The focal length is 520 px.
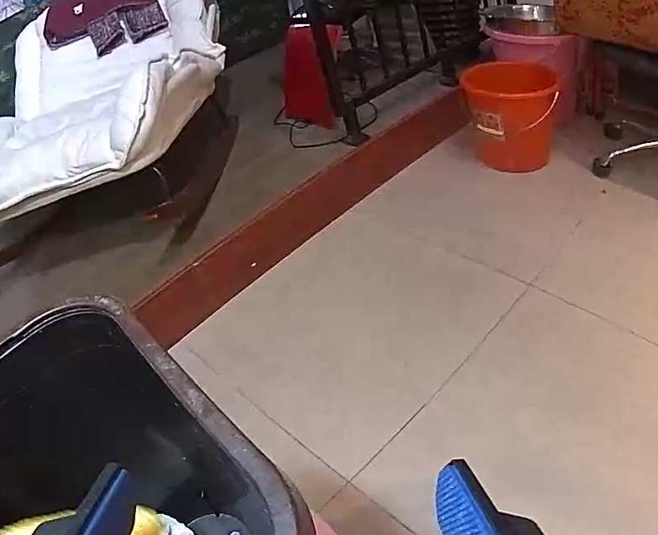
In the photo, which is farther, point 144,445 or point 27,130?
point 27,130

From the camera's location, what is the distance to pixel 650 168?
1325 millimetres

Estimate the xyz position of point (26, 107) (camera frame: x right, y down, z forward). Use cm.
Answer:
(-103.6, -60.2, 152.4)

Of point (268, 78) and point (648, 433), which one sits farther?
point (268, 78)

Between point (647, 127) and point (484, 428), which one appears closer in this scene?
point (484, 428)

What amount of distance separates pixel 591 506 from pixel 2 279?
157.9 cm

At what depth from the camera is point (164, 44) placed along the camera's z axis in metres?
1.47

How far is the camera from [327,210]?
138.3 cm

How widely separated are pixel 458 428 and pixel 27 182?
1045mm

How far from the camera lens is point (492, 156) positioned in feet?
4.70

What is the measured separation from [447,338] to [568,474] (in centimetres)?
37.2

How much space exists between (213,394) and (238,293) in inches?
11.96

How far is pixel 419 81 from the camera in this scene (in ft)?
5.52

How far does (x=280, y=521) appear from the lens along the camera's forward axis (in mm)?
184

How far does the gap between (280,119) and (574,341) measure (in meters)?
1.19

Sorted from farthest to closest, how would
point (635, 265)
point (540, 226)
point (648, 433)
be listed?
point (540, 226)
point (635, 265)
point (648, 433)

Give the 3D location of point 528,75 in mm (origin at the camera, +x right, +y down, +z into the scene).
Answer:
(609, -598, 1416)

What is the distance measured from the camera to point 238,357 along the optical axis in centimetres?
108.6

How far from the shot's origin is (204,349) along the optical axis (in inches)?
44.40

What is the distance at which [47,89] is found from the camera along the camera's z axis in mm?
1507

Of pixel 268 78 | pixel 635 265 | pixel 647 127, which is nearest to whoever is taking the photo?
pixel 635 265

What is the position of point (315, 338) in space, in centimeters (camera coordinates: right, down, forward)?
(-2.9, 14.9, 108.4)

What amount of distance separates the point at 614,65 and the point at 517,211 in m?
0.74
